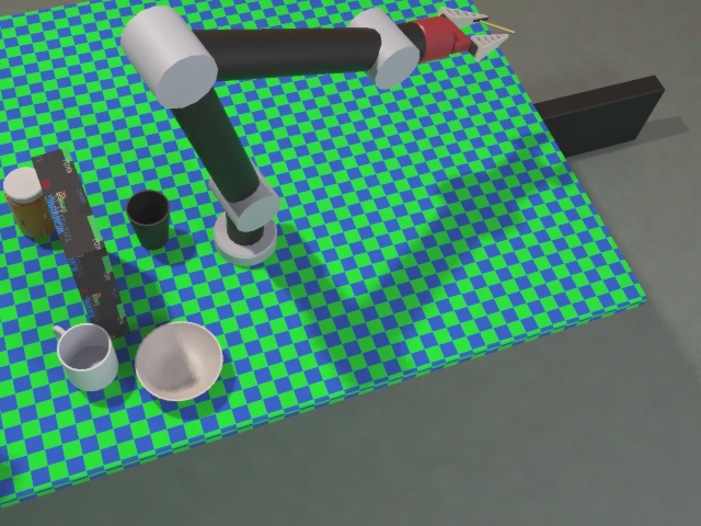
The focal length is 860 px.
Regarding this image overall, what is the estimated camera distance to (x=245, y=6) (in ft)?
6.335

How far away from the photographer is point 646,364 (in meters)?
2.542

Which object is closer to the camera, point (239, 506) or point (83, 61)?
point (83, 61)

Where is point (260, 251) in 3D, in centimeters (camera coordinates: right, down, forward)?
(-16.5, -2.1, 157.5)

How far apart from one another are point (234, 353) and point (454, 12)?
0.715 m

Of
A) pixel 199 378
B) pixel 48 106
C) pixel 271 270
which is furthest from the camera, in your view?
pixel 48 106

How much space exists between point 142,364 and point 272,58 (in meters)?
0.573

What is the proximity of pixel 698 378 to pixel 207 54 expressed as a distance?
1973 mm

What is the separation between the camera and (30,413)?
142.0 centimetres

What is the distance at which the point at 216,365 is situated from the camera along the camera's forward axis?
4.803 feet

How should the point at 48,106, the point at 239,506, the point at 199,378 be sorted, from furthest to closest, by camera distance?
the point at 239,506 → the point at 48,106 → the point at 199,378

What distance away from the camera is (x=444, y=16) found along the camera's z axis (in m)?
1.514

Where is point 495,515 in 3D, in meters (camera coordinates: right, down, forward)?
(0.383, 0.667, 2.274)

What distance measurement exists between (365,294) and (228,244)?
0.267 metres

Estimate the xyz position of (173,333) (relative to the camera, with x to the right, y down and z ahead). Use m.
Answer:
(-0.306, 0.122, 1.487)

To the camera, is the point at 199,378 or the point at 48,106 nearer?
the point at 199,378

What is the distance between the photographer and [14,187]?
4.869 feet

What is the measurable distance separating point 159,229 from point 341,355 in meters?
0.393

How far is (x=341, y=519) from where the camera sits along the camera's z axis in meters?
2.231

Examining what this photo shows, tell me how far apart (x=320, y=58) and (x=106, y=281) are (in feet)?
1.549

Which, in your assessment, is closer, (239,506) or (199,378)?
(199,378)

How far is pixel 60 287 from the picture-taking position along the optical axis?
1.539 meters

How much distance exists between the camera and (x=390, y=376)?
4.965ft
